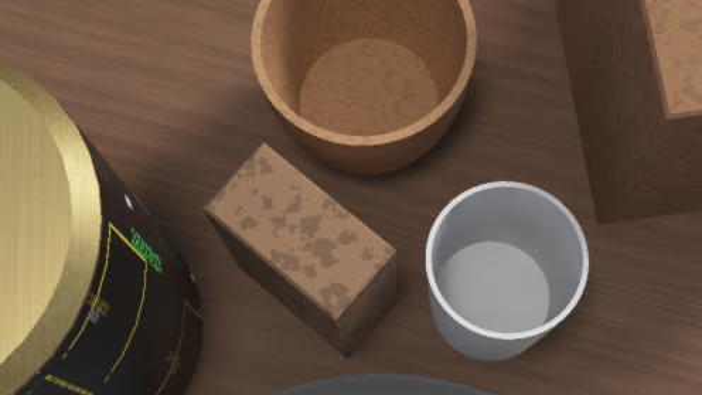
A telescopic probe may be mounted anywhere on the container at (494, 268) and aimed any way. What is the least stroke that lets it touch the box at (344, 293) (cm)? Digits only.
0.7
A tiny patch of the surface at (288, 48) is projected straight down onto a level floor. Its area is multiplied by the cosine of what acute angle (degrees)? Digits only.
80
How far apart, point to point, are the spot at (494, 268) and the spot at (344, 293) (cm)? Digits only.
6.6
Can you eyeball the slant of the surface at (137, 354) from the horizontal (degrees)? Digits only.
90
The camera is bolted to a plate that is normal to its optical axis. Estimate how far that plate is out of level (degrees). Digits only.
17
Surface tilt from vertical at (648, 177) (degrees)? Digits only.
0
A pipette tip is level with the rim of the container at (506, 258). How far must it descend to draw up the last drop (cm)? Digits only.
4.2
